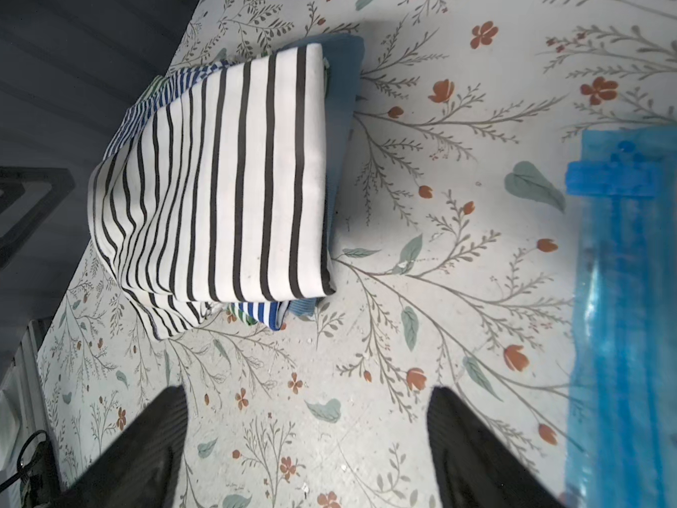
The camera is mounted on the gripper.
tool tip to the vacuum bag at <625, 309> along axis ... 5 cm
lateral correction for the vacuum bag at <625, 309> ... right
